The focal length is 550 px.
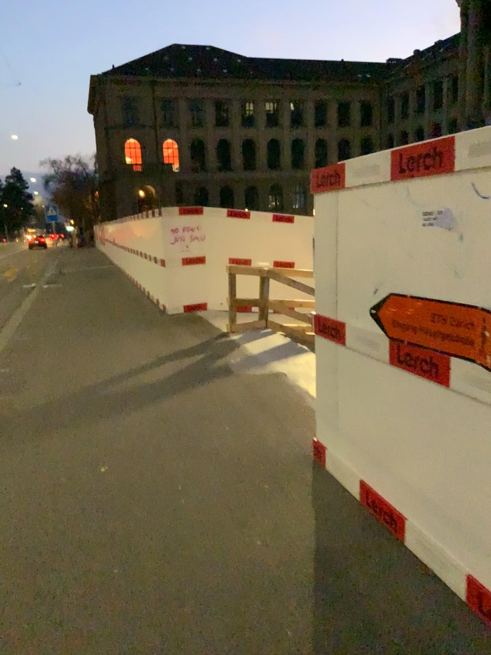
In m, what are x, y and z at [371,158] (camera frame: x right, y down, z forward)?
(0.68, -0.87, 2.95)

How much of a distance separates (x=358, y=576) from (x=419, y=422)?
819 millimetres

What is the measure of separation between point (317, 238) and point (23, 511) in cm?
261

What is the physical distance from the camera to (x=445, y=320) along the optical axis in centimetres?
247

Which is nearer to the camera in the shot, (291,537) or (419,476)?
(419,476)

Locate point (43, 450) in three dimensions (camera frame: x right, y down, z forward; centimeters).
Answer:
(-167, 108, 452)

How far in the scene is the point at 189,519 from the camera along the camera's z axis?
3.33 metres

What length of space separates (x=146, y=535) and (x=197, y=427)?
1.60m

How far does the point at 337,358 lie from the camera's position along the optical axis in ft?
11.9

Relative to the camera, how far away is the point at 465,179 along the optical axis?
231cm

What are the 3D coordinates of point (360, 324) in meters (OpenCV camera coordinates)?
(0.70, 0.03, 3.29)

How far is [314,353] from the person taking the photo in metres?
3.88

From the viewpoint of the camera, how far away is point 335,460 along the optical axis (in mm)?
3697

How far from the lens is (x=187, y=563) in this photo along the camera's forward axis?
2.90m

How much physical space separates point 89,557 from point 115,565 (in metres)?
0.18

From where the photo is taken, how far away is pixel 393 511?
310cm

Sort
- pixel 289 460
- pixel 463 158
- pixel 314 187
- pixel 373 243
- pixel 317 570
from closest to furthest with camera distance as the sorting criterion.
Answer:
pixel 463 158 < pixel 317 570 < pixel 373 243 < pixel 314 187 < pixel 289 460

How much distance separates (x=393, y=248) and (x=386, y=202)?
0.25 m

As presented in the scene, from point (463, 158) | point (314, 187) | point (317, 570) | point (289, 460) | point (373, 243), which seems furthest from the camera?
point (289, 460)

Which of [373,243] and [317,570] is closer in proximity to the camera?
[317,570]

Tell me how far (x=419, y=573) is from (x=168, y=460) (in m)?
2.06

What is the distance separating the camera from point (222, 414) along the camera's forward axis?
4.97m
